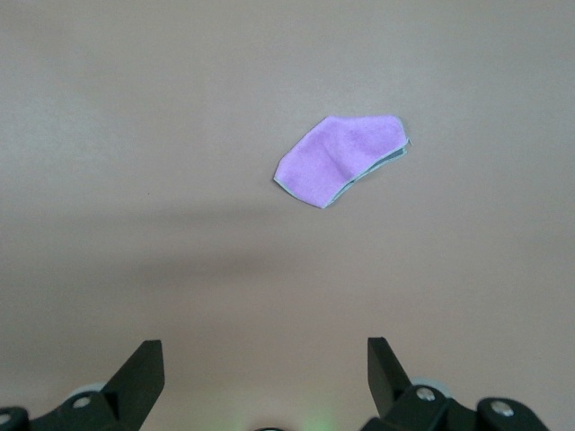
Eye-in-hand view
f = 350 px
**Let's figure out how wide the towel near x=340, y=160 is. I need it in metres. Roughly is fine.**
approximately 0.11 m

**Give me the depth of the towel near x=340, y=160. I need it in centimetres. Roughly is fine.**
approximately 60 cm

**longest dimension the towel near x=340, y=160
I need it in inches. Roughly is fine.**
approximately 9 in

